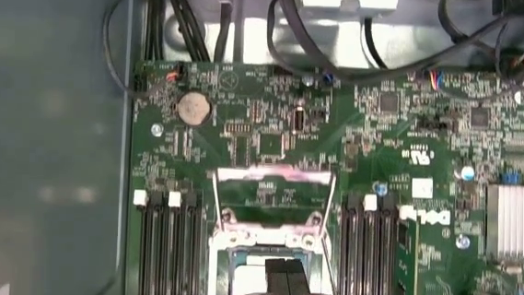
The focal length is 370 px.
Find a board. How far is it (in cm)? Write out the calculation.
Location: (397, 141)
Opposite edges: (131, 195), (488, 196)
Size in pixels = √((488 − 131)² + (196 − 195)²) = 357 px
Real size ≈ 22.0 cm
Distance from the camera = focal length × real size ÷ size in pixels = 370 × 22.0 ÷ 357 = 22.8 cm
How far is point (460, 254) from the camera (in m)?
0.227
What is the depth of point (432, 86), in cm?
23.1
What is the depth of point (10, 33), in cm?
12.1
